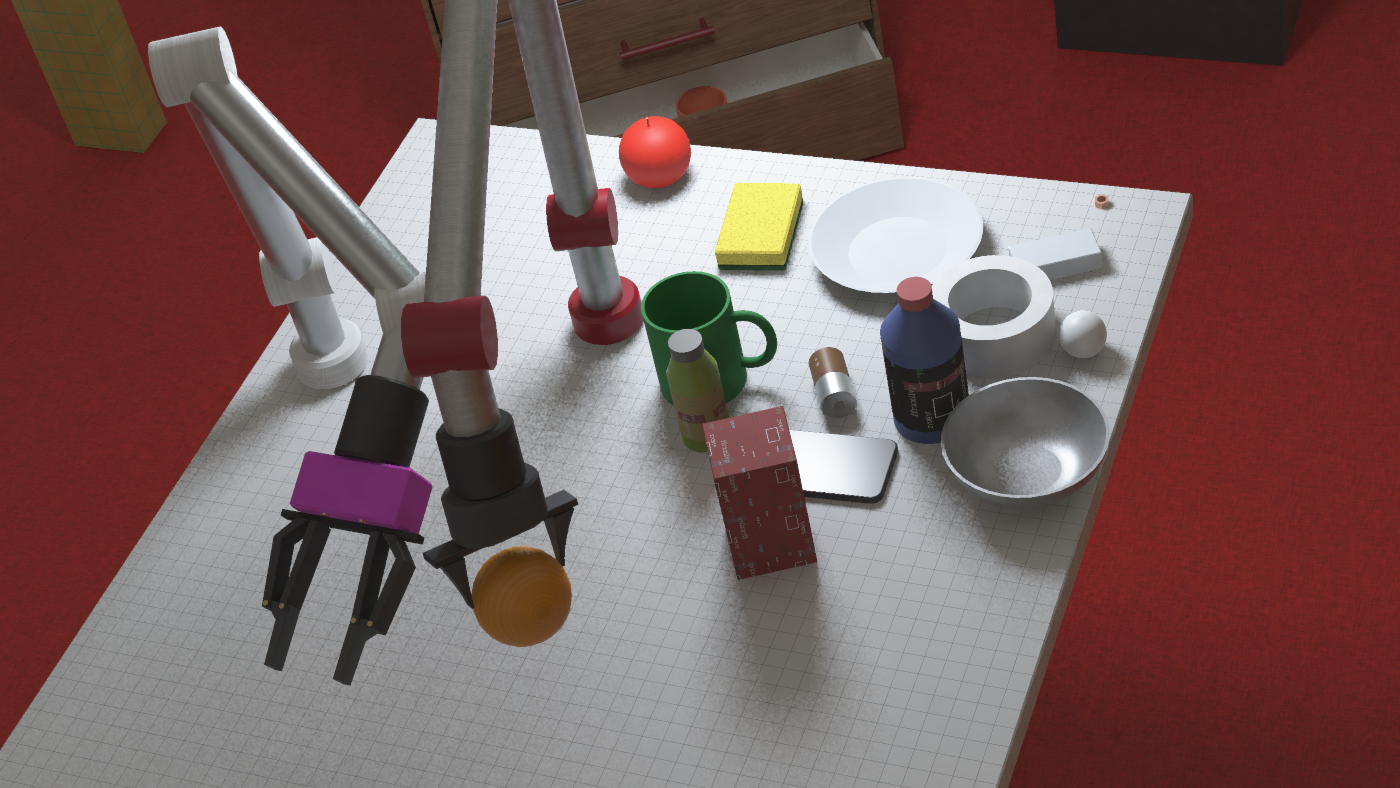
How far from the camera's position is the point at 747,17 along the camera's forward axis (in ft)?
11.16

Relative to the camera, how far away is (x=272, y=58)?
395.2 centimetres

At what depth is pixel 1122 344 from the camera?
2201 millimetres

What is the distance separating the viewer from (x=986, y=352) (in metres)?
2.18

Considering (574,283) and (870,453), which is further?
(574,283)

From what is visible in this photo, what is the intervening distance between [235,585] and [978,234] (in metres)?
0.76

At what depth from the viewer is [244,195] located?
2122mm

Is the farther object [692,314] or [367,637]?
[692,314]

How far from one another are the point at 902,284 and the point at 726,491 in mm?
242

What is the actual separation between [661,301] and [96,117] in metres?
1.84

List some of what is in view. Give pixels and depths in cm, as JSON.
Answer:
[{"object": "bowl", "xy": [1025, 441], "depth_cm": 212.9}, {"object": "bottle", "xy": [694, 387], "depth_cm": 213.6}]

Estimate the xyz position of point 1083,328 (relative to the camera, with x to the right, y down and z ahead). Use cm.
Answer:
(34.2, -5.8, 216.8)

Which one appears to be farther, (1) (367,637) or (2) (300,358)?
(2) (300,358)

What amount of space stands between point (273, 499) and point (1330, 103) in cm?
181.9

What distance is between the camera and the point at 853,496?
83.17 inches

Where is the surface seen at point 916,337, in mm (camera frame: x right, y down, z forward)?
(185, -48, 2076)

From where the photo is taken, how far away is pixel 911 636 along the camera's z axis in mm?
2000

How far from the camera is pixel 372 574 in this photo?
6.269 ft
